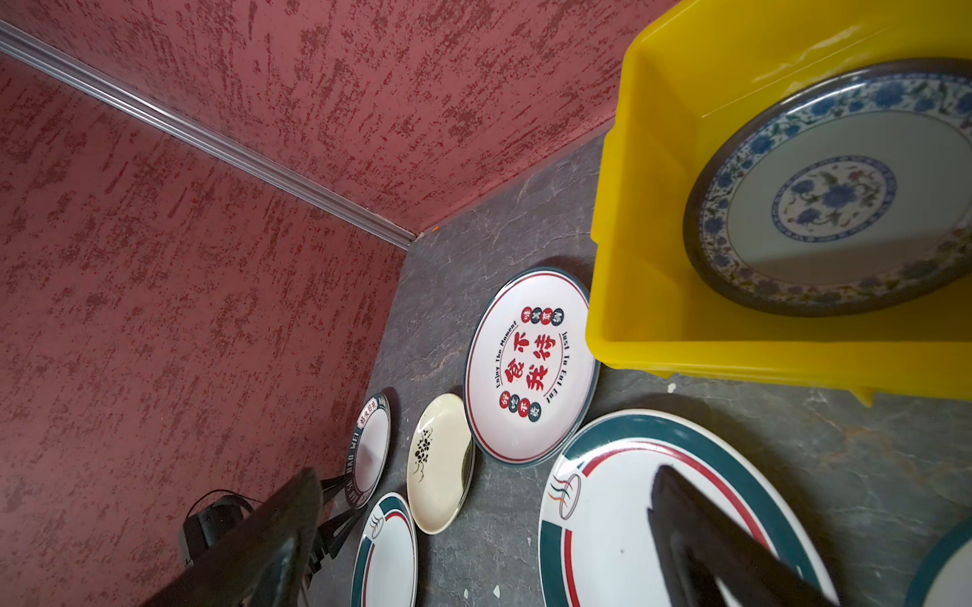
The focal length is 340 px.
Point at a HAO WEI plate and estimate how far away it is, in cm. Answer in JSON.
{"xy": [828, 216], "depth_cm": 20.3}
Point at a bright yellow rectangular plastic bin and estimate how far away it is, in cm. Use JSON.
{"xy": [724, 57], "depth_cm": 25.1}
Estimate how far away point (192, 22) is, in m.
0.44
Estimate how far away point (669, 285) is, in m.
0.25
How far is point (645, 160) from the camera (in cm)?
25.0
